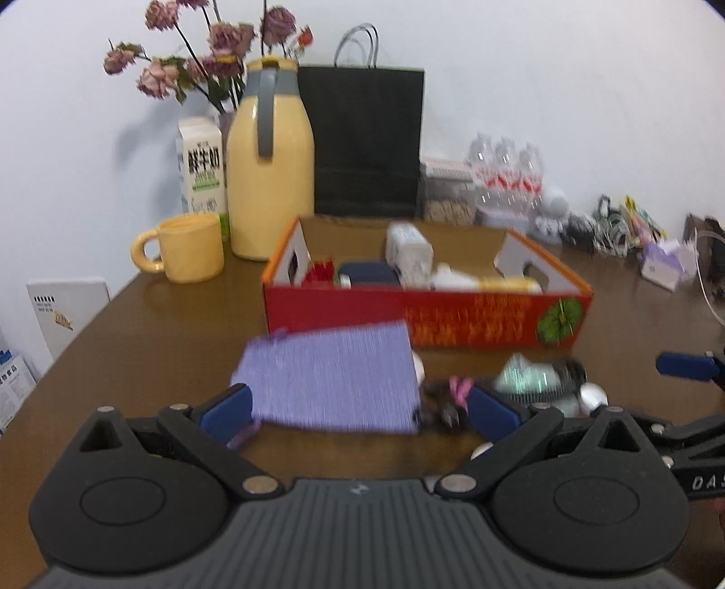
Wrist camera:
<question>How far does the camera sit from the purple cloth at x=331, y=381? Answer in mm.</question>
<answer>247 mm</answer>
<question>The red box at x=426, y=317 and the point at x=618, y=306: which of them is farther from the lens?</question>
<answer>The point at x=618, y=306</answer>
<question>What's the z-distance of the brown table at x=150, y=345 from the camera? Answer in mm.</question>
<answer>301 mm</answer>
